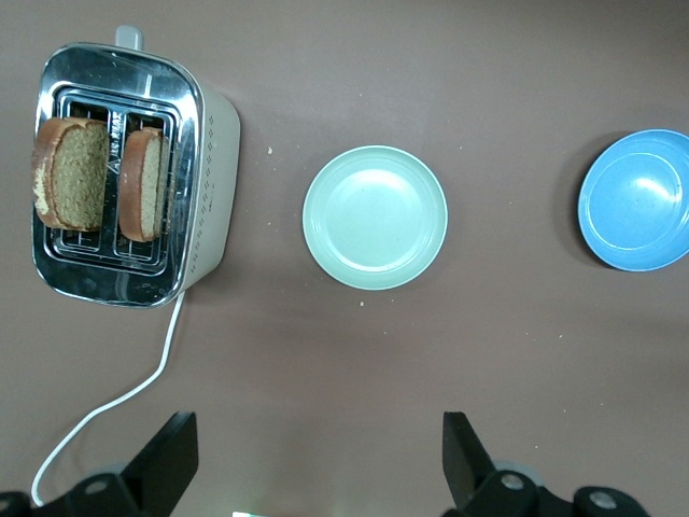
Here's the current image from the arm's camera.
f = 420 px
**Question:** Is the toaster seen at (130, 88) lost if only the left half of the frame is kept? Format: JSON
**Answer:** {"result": "no"}

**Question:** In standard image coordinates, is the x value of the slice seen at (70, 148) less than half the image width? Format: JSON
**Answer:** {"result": "yes"}

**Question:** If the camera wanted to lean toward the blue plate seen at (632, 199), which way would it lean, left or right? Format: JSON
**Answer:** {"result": "right"}

